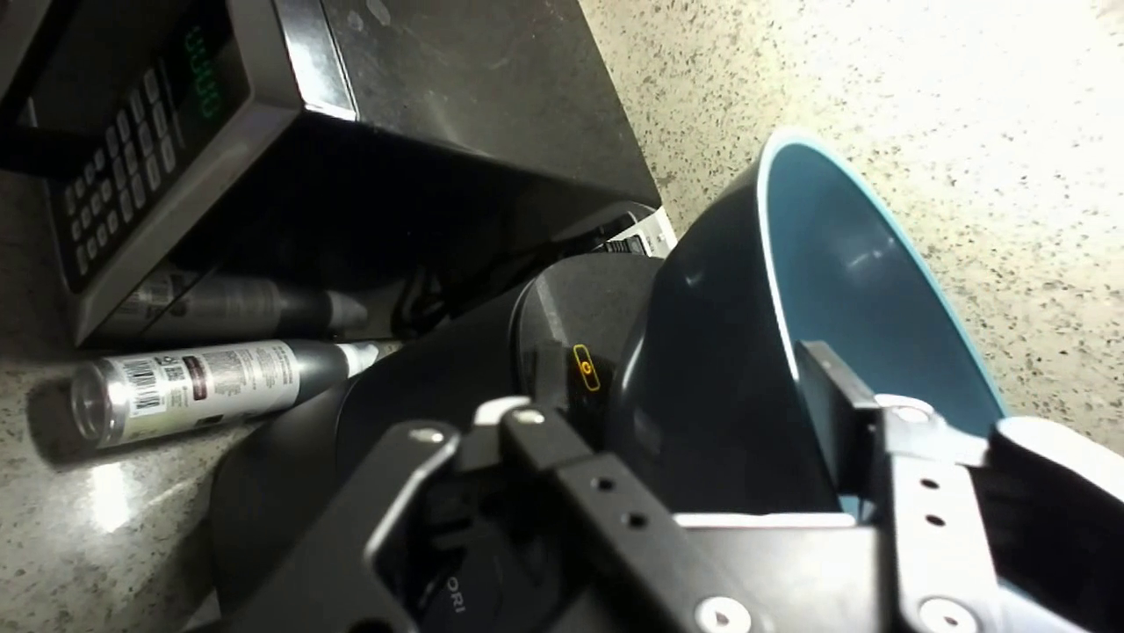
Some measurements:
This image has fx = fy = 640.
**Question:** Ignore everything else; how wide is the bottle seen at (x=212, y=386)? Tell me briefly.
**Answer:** The real width of the bottle seen at (x=212, y=386) is roughly 1.9 inches.

